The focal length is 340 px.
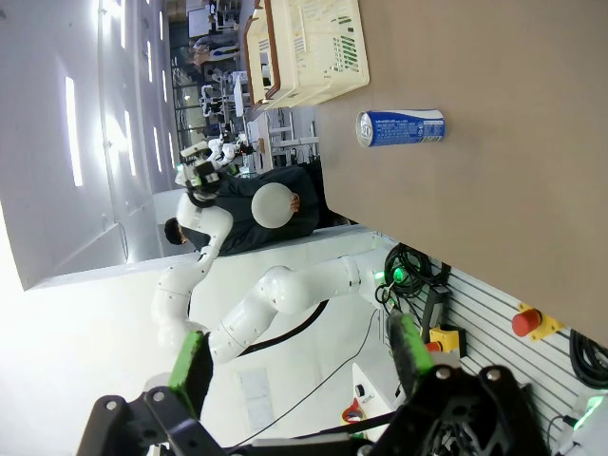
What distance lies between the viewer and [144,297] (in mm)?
1739

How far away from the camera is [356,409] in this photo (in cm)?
115.8

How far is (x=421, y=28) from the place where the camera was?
1.530 ft

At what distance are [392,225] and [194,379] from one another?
25.60 inches

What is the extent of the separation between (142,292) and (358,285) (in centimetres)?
131.8

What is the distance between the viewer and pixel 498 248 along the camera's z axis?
0.424 metres

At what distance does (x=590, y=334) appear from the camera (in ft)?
0.912

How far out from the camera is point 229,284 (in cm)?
181.1

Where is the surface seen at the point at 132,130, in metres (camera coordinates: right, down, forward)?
(-2.446, -1.490, 4.345)

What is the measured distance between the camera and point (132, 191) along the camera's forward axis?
4229 millimetres

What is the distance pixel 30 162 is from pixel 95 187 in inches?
47.29

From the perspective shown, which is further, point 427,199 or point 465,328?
point 465,328

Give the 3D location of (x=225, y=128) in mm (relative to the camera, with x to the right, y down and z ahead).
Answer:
(-1258, -1710, 5266)

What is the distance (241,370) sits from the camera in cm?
188.1

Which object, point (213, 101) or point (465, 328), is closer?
point (465, 328)

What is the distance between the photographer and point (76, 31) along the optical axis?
264.3 centimetres

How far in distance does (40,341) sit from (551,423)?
8.248 ft

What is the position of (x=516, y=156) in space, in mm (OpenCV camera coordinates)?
(262, -97, 361)

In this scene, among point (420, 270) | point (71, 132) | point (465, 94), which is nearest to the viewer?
point (465, 94)

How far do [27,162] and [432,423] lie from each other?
2.882 meters

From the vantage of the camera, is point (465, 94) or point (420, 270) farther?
point (420, 270)

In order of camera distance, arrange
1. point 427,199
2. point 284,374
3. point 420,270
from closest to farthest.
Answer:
point 427,199, point 420,270, point 284,374

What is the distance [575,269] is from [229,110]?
18.497 feet
